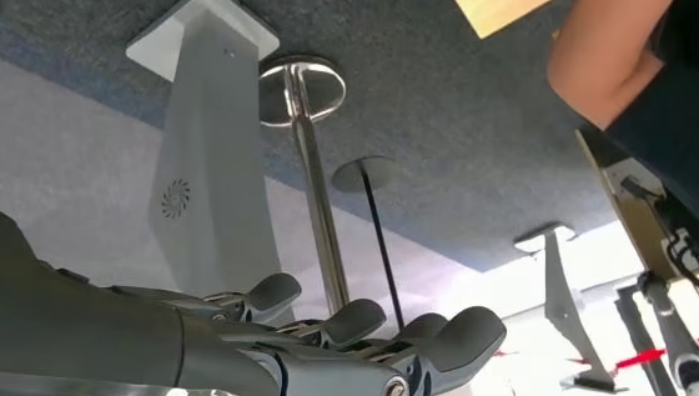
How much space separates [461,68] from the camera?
6.182 ft

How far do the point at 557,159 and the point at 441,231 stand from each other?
867 millimetres

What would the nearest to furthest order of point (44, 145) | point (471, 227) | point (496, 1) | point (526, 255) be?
point (496, 1) → point (44, 145) → point (471, 227) → point (526, 255)

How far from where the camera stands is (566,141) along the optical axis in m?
2.56

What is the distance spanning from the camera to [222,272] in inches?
43.49

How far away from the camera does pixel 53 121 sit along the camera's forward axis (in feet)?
5.65

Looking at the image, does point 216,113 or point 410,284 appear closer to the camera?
point 216,113

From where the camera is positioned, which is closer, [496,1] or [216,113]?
[496,1]

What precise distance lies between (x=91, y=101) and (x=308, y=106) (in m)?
0.69

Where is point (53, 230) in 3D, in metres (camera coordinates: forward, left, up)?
(2.354, 1.316, -0.144)

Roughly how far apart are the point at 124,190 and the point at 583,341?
104.49 inches

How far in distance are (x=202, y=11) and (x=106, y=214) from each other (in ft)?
4.19

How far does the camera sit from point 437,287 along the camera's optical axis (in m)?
4.38

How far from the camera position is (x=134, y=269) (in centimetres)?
291.6

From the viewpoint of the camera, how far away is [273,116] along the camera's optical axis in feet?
6.29

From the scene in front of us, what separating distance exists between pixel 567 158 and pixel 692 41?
210.9 cm

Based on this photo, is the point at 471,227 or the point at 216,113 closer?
the point at 216,113

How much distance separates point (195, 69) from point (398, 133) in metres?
1.05

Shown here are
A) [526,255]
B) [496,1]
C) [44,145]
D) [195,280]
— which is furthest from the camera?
[526,255]

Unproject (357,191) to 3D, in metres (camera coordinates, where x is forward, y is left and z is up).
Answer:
(2.587, -0.038, 0.029)

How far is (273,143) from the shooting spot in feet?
6.88

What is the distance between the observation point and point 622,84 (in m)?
0.58

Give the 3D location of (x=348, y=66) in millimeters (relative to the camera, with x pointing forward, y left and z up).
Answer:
(1767, 3, 429)
